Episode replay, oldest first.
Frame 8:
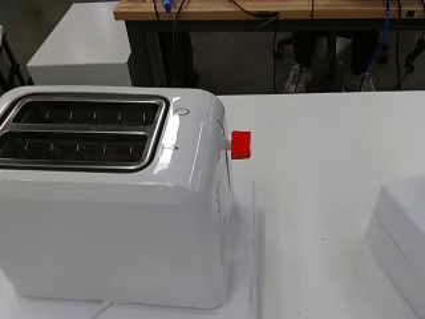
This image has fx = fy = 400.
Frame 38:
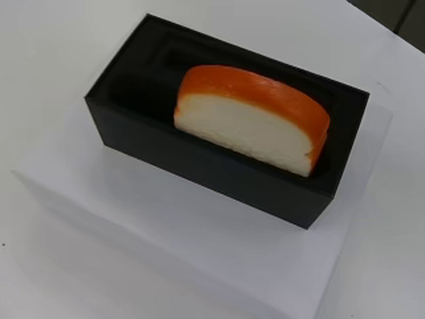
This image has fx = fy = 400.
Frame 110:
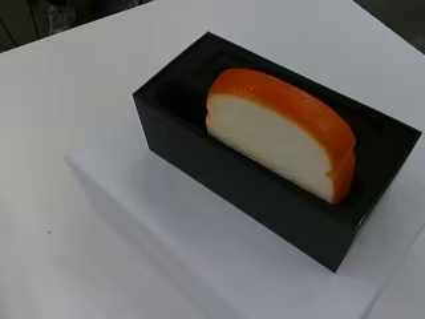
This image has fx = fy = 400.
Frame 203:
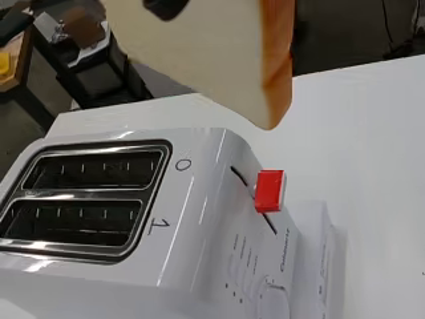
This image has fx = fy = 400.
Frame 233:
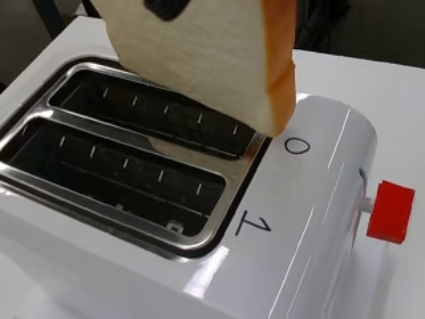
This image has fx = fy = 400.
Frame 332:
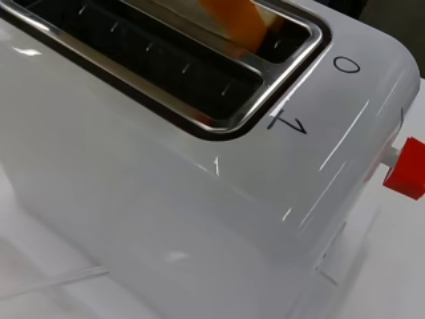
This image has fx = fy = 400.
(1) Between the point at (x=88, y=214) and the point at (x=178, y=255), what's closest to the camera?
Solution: the point at (x=178, y=255)
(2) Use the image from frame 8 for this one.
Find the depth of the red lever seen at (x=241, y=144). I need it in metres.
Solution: about 0.399 meters
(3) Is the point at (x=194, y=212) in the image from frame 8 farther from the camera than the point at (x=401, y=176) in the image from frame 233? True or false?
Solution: false
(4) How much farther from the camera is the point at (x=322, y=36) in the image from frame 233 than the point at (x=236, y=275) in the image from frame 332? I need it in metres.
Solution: 1.660 meters
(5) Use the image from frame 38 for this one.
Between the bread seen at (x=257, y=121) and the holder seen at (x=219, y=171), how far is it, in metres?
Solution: about 0.072 meters
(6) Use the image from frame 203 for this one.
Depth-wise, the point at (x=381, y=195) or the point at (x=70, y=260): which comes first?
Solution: the point at (x=70, y=260)
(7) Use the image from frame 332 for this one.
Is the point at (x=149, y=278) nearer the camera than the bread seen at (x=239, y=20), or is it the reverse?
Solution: the bread seen at (x=239, y=20)
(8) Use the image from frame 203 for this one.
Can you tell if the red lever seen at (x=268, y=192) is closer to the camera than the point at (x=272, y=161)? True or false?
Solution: true
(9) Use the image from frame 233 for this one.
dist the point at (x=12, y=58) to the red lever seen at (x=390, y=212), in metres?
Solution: about 2.187 meters
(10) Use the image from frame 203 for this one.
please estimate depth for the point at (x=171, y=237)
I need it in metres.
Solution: about 0.266 meters
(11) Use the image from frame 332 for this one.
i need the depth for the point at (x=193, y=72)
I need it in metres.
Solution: about 0.212 meters
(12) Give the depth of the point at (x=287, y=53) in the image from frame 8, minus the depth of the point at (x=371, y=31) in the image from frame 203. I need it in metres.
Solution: 0.415 meters
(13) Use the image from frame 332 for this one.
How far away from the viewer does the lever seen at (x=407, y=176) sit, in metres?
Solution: about 0.209 meters
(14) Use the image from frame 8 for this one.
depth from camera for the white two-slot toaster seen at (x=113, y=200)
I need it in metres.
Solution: about 0.324 meters
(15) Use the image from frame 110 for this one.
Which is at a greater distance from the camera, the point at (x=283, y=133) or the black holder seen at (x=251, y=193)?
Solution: the black holder seen at (x=251, y=193)
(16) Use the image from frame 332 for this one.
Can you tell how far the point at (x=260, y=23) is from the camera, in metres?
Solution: about 0.225 meters
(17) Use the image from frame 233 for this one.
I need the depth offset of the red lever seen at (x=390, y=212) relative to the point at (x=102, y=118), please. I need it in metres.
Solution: about -0.073 meters
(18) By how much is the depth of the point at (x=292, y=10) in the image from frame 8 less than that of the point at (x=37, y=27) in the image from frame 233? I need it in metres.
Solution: 1.029 meters
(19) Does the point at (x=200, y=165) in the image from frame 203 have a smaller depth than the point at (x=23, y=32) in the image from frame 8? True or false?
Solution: true
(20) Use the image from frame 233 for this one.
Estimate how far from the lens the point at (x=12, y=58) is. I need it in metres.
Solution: about 2.035 meters
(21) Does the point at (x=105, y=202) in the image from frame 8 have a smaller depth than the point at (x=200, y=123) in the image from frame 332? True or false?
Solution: false
